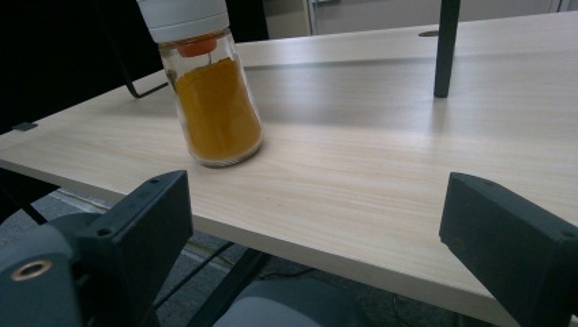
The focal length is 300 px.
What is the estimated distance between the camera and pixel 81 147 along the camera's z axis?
1.346 ft

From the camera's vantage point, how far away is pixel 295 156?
0.279 meters

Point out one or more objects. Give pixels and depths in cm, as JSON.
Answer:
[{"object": "tabletop", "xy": [382, 156], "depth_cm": 25.4}, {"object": "white-capped jar", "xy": [207, 89], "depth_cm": 24.5}]

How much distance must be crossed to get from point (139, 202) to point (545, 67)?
1.525 ft

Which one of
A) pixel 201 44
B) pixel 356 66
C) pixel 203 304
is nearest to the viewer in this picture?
pixel 201 44

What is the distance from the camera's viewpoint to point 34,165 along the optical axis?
0.391 m

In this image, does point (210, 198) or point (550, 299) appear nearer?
point (550, 299)

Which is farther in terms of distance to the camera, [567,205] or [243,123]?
[243,123]

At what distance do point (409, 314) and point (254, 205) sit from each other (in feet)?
2.512

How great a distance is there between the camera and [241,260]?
1039mm

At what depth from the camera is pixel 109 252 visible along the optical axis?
0.199 feet

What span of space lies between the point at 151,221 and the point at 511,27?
26.71 inches

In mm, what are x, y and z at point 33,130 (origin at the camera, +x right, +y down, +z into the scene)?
(-455, -62, 525)

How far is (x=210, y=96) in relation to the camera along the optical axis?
0.814 ft

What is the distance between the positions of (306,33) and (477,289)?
1993mm

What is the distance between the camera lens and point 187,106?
0.836ft

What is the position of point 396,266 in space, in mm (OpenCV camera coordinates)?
(59, 56, 162)

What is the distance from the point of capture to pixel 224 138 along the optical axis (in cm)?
26.5
